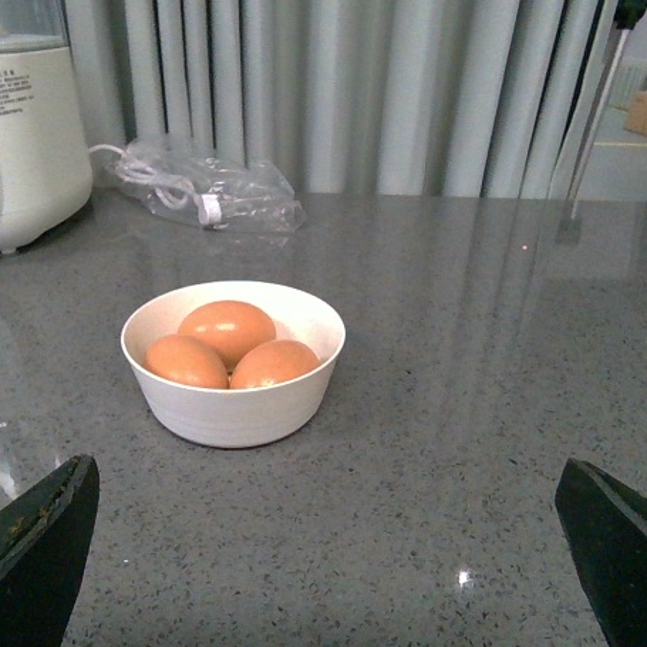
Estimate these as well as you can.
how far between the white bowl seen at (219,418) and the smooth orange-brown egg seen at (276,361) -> That's roughly 40 mm.
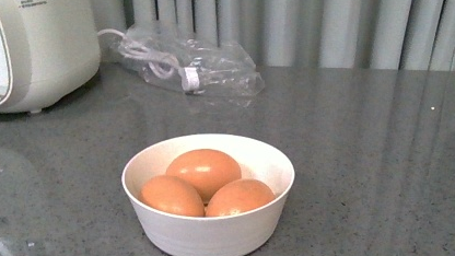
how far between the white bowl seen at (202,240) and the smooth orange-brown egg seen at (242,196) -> That's roughly 38 mm.
